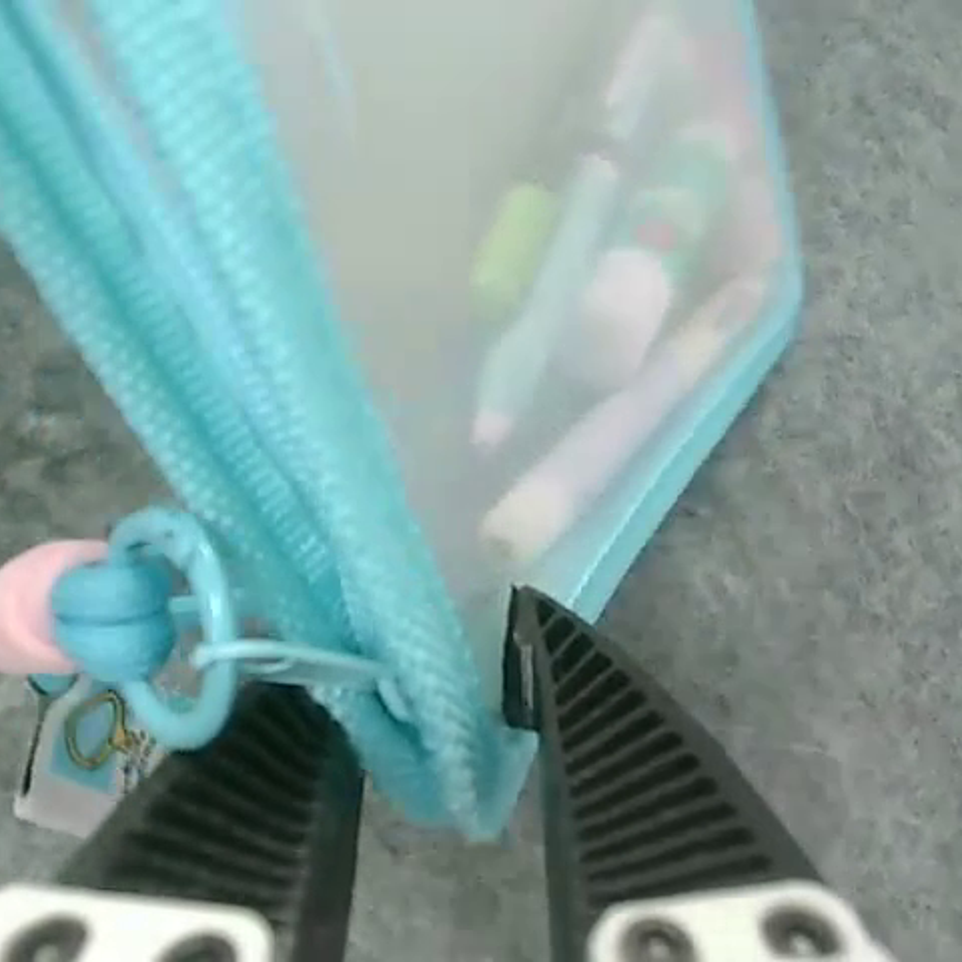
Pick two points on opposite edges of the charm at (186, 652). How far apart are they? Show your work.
Actual size ≈ 2.3 cm
Endpoints: (163, 508), (201, 745)
Size in the image = √((201 - 163)² + (745 - 508)²) = 240 px
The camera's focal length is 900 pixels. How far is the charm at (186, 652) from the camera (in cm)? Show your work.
Depth = focal length × actual size / size in the image = 900 × 2.3 / 240 = 8.6 cm
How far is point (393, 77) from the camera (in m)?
0.155
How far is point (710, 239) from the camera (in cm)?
22.0
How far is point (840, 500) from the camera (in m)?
0.256
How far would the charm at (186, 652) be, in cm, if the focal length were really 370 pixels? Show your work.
Depth = focal length × actual size / size in the image = 370 × 2.3 / 240 = 3.5 cm
